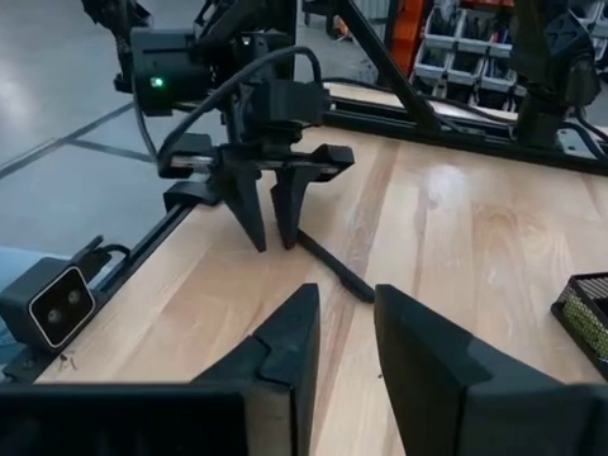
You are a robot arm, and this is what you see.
Is the spot at x=471, y=67 less than 3.6 m away from where the picture was taken? (Y/N)

Y

Is the spot at x=84, y=151 less than 3 m away from where the picture was taken? (Y/N)

Y

Is the spot at x=32, y=200 less than 1.1 m away from where the picture was taken? (Y/N)

N

Is the spot at x=318, y=403 less than 0.2 m away from where the picture was taken? (Y/N)

N

Is the spot at x=58, y=25 less than 7.9 m away from where the picture was taken? (Y/N)

Y

Is the spot at x=392, y=380 less than 0.2 m away from where the picture was taken? (Y/N)

Y

Let me know the depth of the spot at x=71, y=370. Give it in metres.

It's about 0.27 m away.

Q: distance between the spot at x=392, y=380 and the spot at x=71, y=370 in metres?

Around 0.26 m, point to point.

